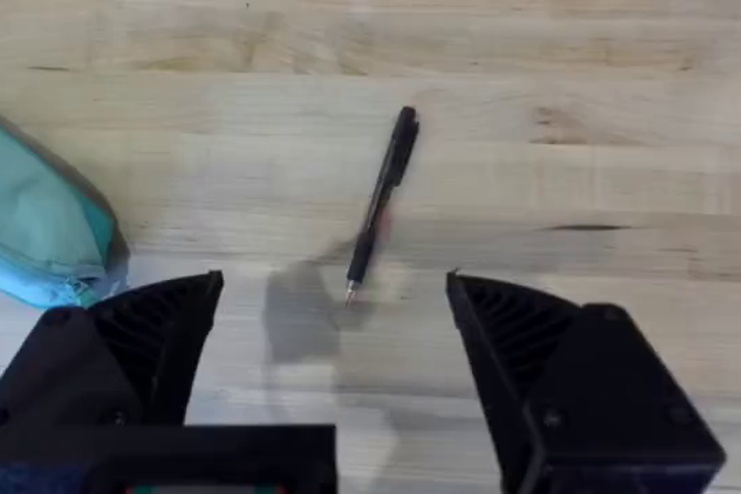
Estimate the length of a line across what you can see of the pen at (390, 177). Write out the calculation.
Real size ≈ 14.2 cm
Edges: (349, 300), (413, 109)
Apparent size = √((413 - 349)² + (300 - 109)²) = 201 px
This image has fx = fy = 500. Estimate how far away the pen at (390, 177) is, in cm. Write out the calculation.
Distance from the camera = focal length · real size / apparent size = 500 · 14.2 / 201 = 35.3 cm
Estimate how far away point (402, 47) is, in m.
0.366
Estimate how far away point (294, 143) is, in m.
0.364
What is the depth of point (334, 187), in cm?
36.2
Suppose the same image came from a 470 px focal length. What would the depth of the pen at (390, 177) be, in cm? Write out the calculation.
Distance from the camera = focal length · real size / apparent size = 470 · 14.2 / 201 = 33.2 cm
